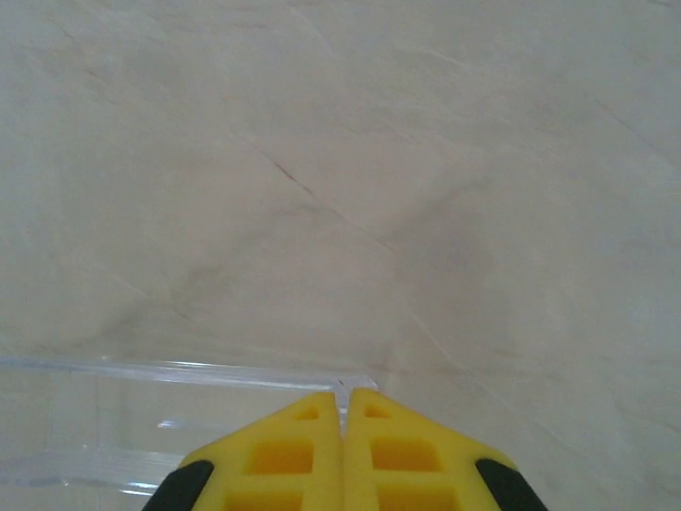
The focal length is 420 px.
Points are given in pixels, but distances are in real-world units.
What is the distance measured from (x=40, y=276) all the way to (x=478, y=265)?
0.577 ft

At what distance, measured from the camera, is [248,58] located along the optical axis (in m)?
0.148

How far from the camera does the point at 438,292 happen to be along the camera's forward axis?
0.138 m

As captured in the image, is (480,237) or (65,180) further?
(65,180)

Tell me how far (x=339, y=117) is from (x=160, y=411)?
0.133 meters

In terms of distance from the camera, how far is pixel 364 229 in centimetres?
14.3

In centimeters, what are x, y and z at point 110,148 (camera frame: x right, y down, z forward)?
(-8.9, -4.3, 16.4)

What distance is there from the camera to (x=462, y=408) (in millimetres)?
139

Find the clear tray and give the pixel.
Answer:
(160, 373)

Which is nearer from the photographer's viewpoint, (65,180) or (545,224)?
(545,224)

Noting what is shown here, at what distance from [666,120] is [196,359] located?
17.4 cm

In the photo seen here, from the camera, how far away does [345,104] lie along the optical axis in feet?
0.464

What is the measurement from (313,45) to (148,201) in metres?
0.085

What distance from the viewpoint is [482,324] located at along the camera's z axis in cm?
13.6

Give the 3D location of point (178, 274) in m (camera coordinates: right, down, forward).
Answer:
(-0.060, 0.007, 0.160)

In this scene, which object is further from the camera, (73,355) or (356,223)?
(73,355)

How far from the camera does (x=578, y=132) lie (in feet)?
0.413

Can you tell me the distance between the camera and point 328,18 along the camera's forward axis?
5.54 inches
